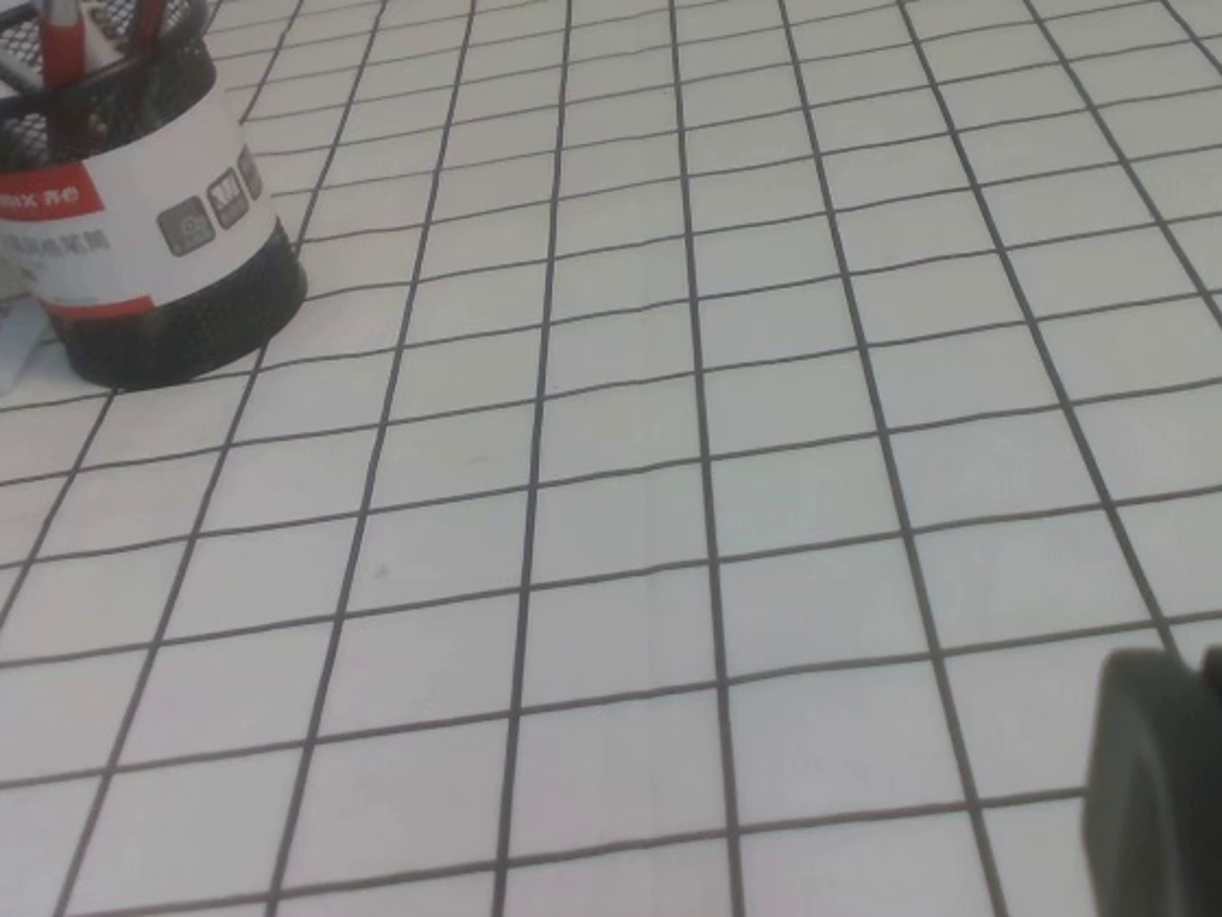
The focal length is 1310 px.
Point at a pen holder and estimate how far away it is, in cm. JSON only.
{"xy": [142, 230], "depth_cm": 40.1}
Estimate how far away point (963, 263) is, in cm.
40.6
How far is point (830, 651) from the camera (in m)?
0.297
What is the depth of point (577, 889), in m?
0.264
